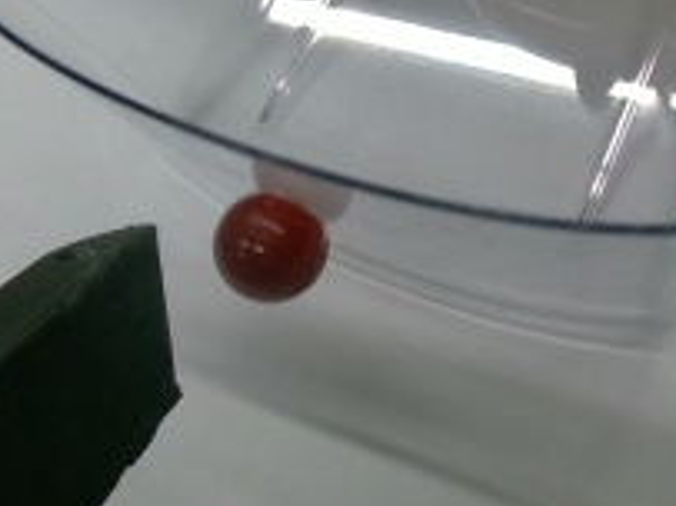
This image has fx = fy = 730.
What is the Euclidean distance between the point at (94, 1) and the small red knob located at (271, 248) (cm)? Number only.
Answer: 13.2
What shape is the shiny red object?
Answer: Round, like a ball
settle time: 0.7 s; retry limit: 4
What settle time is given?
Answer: 0.7 s
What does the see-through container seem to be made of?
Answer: Clear plastic or glass
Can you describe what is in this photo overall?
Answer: A glossy red ball sits against the outside of a clear, curved container on a pale surface. A dark green, angular piece that is probably part of the gripper comes in from the lower left. Bright light reflects off the container near the top.
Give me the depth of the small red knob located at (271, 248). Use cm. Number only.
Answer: 11.8
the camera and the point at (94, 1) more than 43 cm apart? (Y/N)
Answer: N
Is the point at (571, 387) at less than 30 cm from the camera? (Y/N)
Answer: Y
